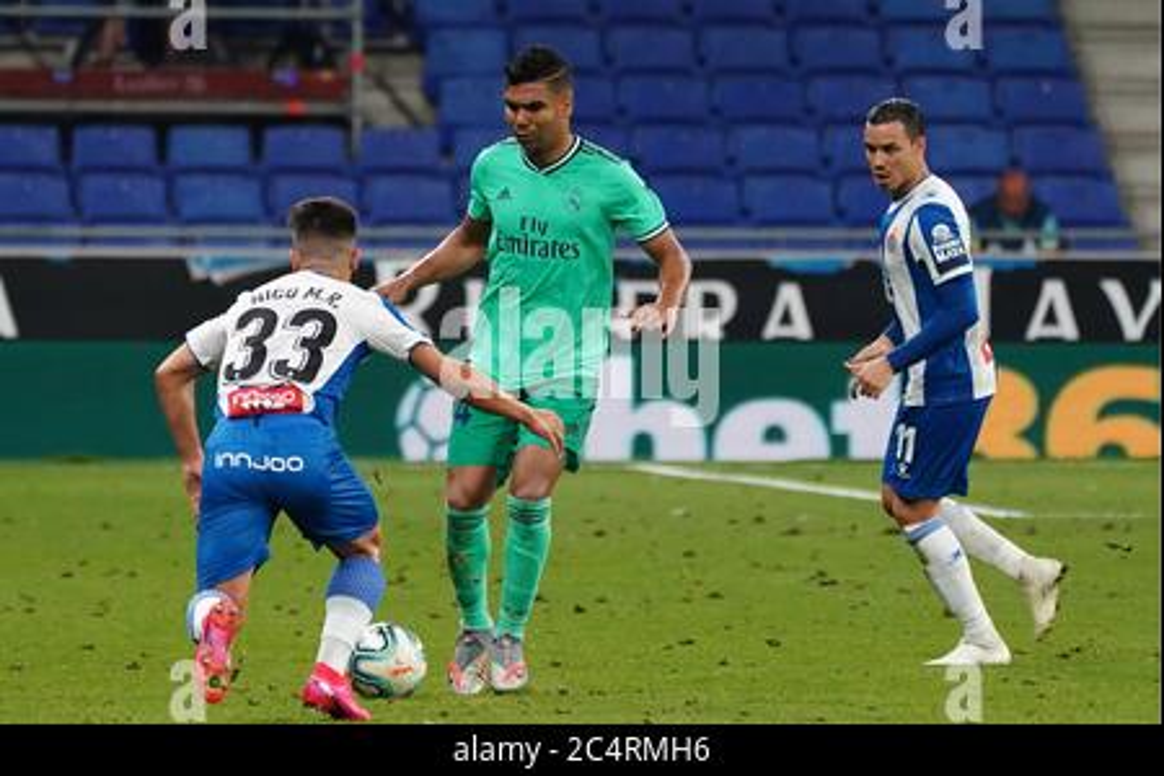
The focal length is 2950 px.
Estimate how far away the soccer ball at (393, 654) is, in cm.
1000.8
